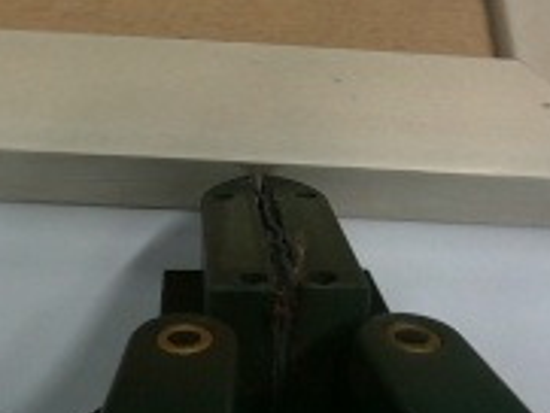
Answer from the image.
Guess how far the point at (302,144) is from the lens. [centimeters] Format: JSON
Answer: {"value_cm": 12.9}
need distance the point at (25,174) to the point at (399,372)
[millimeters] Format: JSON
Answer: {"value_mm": 91}
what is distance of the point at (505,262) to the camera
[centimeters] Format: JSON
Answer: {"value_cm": 16.4}
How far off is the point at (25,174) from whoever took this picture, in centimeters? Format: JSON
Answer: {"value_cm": 13.0}
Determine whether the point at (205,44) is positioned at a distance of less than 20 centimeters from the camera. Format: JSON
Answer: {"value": true}
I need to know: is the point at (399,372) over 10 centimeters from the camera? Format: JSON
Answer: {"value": false}
